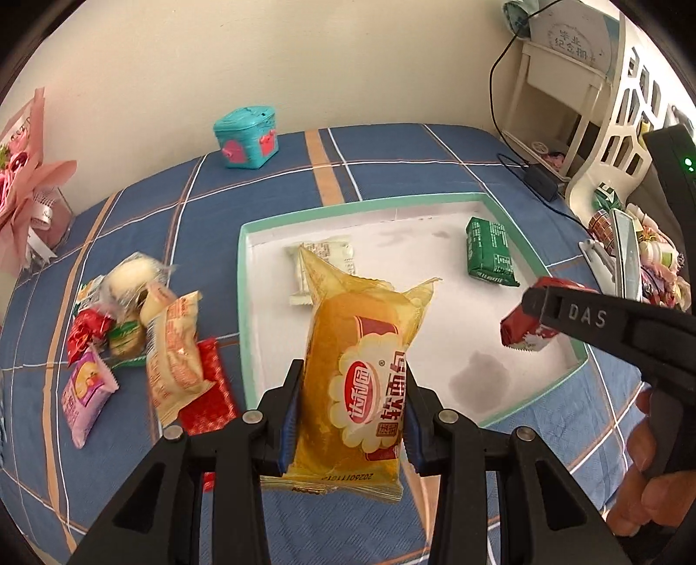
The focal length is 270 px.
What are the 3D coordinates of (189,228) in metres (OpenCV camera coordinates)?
(-0.198, -0.088, 0.286)

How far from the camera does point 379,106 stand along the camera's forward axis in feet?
1.414

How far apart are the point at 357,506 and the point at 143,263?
0.287 m

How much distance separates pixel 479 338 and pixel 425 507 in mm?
149

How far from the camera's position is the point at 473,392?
19.0cm

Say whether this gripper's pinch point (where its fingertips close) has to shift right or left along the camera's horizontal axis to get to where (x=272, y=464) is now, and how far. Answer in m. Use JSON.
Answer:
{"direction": "left", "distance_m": 0.021}

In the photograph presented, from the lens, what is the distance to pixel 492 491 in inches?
5.68

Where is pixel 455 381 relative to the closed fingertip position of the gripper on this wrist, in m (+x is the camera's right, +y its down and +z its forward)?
(0.087, 0.032, 0.065)

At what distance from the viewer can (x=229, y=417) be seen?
0.565ft

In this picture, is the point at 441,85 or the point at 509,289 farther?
the point at 441,85

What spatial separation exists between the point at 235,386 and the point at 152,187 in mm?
404

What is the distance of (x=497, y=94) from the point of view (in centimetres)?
41.2

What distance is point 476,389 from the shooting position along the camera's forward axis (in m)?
0.191

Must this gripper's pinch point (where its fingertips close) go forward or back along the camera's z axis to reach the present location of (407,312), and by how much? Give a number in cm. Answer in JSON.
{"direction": "back", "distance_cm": 3.0}

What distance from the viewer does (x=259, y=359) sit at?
0.204 metres

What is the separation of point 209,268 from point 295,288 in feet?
0.332

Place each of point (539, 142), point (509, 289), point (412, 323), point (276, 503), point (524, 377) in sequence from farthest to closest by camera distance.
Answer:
point (539, 142)
point (509, 289)
point (524, 377)
point (276, 503)
point (412, 323)

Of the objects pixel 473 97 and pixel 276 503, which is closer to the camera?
pixel 276 503

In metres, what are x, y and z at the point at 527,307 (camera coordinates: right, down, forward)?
(0.117, 0.006, 0.145)

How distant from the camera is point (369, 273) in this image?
248mm

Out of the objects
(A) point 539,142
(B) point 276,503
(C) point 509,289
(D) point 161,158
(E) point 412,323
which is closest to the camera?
(E) point 412,323

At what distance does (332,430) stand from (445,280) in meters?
0.204

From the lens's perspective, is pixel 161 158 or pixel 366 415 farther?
pixel 161 158

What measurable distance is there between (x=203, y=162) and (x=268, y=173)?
159mm

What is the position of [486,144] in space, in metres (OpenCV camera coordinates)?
(0.290, -0.322, 0.431)

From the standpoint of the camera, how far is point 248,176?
0.341 m

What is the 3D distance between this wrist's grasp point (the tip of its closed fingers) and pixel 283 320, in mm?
109
